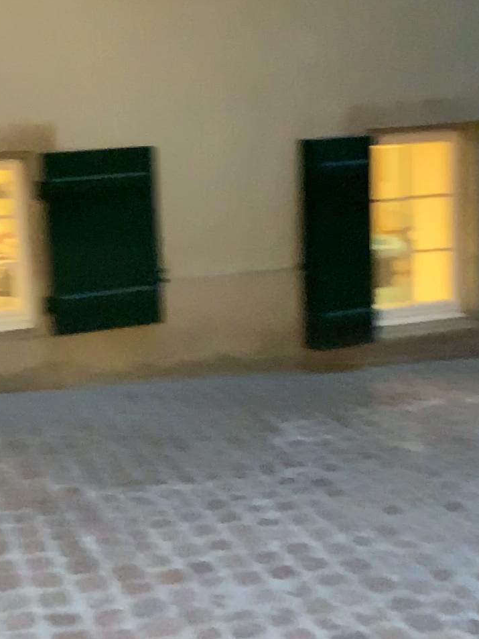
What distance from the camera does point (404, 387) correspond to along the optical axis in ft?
16.4

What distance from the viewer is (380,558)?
10.4 feet

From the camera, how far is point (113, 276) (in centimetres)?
491

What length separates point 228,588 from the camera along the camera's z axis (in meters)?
2.96

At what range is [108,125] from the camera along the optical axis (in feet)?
15.9

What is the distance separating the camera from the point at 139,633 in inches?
107

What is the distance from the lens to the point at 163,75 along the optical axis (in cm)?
489

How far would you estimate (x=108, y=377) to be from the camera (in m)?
4.93

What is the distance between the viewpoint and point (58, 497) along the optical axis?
3.57m
